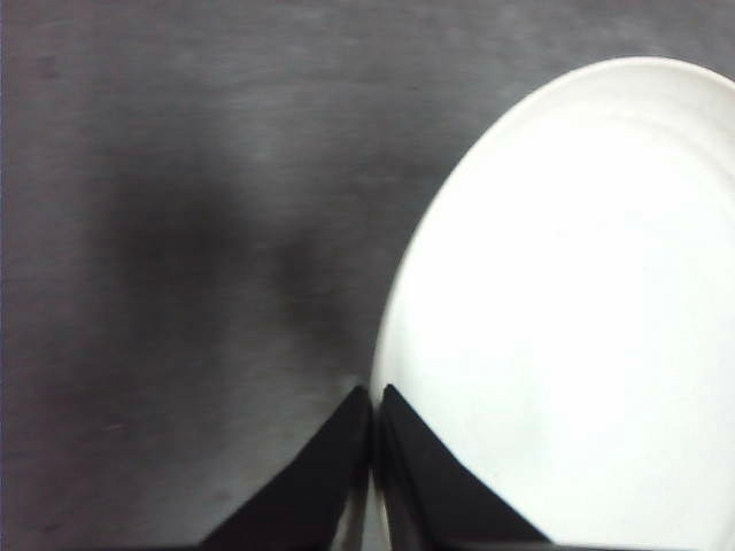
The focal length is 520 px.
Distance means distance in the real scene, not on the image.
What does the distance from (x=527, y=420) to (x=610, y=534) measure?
0.147ft

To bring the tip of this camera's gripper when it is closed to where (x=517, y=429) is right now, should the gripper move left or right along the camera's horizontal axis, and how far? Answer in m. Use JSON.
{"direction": "right", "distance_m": 0.039}

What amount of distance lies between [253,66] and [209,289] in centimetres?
15.9

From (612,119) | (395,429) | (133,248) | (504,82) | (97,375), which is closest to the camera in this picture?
(395,429)

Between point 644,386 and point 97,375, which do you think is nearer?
point 644,386

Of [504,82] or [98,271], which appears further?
[504,82]

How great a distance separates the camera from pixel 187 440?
261 mm

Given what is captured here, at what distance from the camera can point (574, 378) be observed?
158 mm

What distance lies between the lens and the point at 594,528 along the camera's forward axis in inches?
6.13

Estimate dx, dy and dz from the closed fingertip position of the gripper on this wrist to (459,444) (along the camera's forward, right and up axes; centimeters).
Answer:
(1.9, 2.2, -1.6)

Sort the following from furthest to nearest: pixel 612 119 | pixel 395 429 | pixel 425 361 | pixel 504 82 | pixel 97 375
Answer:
1. pixel 504 82
2. pixel 97 375
3. pixel 612 119
4. pixel 425 361
5. pixel 395 429

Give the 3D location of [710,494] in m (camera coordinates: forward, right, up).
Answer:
(0.171, 0.109, -0.072)

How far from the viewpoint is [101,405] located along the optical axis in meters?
0.254

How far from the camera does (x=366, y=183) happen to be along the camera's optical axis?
34.7cm

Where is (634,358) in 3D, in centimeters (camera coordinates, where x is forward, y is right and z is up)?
(16.5, 8.1, -2.6)

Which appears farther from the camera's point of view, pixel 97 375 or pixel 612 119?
pixel 97 375

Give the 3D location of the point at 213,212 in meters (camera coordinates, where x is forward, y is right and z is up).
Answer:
(0.305, -0.095, 0.037)

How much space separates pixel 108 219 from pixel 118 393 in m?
0.094

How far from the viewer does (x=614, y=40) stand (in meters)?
0.487

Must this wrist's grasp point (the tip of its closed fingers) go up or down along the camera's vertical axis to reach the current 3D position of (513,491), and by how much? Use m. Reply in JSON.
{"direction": "down", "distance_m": 0.031}

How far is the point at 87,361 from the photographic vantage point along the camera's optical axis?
0.258 meters

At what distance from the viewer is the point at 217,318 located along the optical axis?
0.935 feet

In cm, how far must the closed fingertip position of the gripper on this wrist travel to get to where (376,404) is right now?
0.4

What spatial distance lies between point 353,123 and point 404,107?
0.045m

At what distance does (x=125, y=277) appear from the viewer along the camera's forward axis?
0.909 ft

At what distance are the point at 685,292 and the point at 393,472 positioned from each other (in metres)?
0.129
